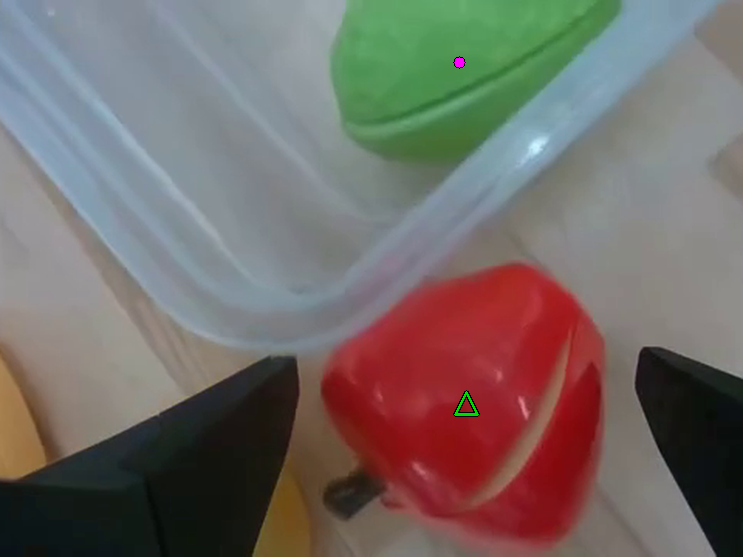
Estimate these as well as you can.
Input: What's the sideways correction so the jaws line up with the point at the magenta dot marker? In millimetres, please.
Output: left 4 mm
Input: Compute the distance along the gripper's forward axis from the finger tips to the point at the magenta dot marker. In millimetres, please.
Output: 8 mm
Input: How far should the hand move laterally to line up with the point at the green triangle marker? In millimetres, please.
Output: left 3 mm
